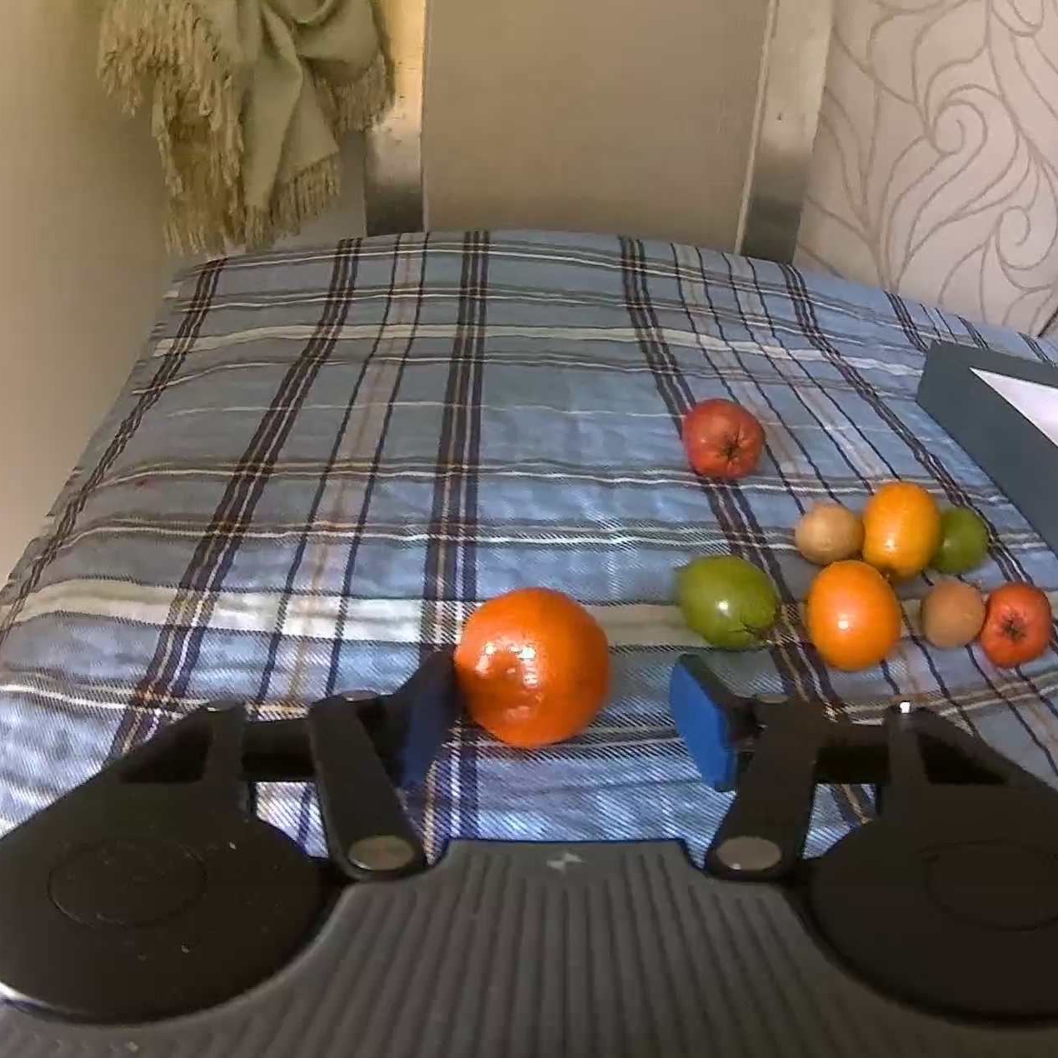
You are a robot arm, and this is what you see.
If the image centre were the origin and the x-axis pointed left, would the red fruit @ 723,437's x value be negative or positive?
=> negative
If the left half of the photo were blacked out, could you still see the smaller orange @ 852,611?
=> yes
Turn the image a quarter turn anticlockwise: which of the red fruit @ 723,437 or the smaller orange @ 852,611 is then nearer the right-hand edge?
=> the smaller orange
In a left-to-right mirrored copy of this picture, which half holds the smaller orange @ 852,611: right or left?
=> left
